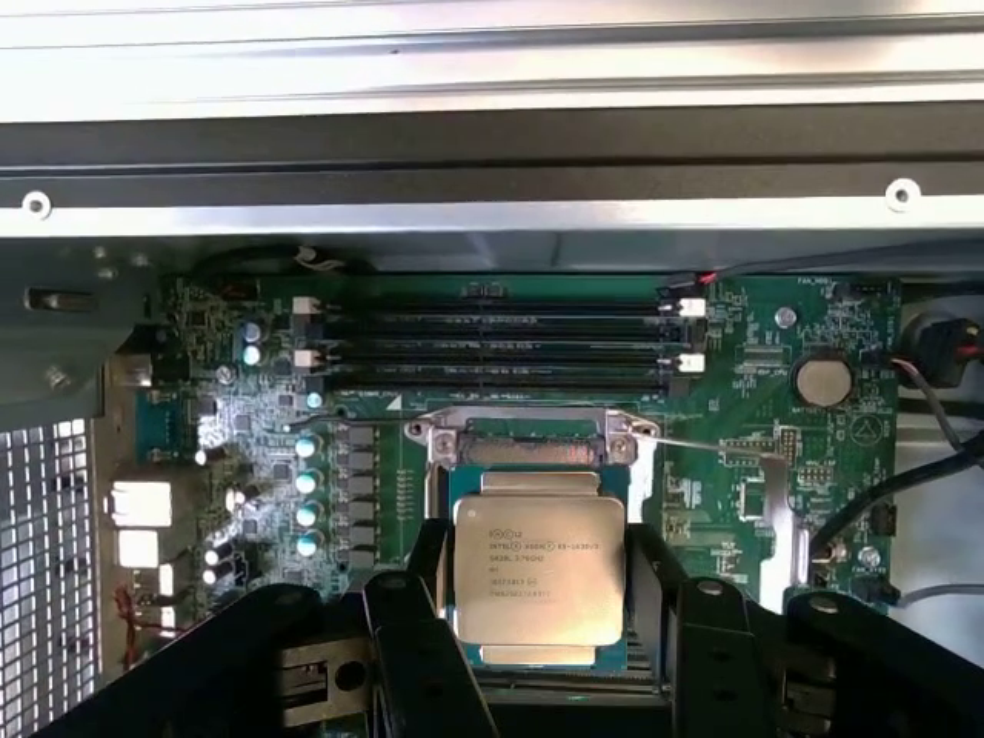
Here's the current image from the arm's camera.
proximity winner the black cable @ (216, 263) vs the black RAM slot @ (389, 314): The black cable.
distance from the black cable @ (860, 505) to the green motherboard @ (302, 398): 21.6 centimeters.
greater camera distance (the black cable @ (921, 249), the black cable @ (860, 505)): The black cable @ (860, 505).
